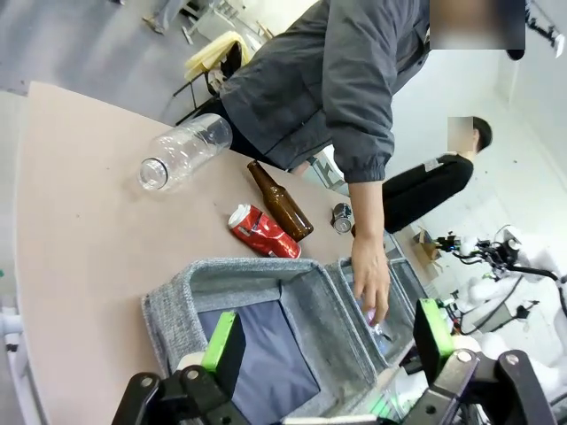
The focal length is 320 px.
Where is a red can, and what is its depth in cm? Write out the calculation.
Pixel: (251, 225)
Opposite edges: (254, 250), (275, 222)
Apparent size = sqrt((275 - 254)^2 + (250 - 222)^2) = 35 px
Physical size ≈ 5.8 cm
Depth = focal length * physical size / apparent size = 320 * 5.8 / 35 = 53.0 cm
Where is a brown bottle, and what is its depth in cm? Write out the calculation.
Pixel: (290, 217)
Opposite edges: (250, 164), (304, 237)
Apparent size = sqrt((304 - 250)^2 + (237 - 164)^2) = 91 px
Physical size ≈ 19.2 cm
Depth = focal length * physical size / apparent size = 320 * 19.2 / 91 = 67.5 cm
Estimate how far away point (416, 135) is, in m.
3.929
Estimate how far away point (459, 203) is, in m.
3.685
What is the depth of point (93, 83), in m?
1.759
